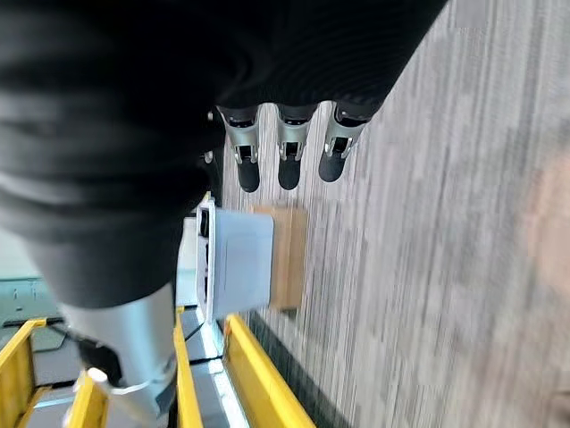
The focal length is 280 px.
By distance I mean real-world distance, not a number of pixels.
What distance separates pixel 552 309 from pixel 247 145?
1.740ft

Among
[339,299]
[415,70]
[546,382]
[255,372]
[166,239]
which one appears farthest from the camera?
[255,372]

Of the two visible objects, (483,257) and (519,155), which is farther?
(483,257)

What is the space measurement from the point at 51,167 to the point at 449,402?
2.397ft

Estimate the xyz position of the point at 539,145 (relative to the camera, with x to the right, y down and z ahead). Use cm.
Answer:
(37.9, -10.2, 44.4)

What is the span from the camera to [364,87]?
3.25 inches

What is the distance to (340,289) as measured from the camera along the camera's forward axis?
831mm

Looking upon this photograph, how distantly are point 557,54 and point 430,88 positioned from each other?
20.1cm

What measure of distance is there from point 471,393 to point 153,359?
0.66 m

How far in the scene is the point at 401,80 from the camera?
0.65 m

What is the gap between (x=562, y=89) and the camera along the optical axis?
418mm

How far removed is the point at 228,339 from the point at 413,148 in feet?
3.83

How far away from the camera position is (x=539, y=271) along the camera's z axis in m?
0.44

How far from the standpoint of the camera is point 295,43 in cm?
6.3

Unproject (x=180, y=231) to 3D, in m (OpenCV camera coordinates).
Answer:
(-0.026, 0.004, 0.068)

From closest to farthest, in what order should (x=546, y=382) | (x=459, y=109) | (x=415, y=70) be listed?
(x=546, y=382)
(x=459, y=109)
(x=415, y=70)

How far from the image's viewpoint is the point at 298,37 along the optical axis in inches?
2.46

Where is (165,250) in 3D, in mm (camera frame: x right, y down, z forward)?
(-28, 9, 64)

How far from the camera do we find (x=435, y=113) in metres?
0.58

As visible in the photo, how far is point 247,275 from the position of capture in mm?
909

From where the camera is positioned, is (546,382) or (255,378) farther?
(255,378)

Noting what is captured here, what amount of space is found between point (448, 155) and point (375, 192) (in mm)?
187

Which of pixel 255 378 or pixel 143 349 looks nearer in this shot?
pixel 143 349
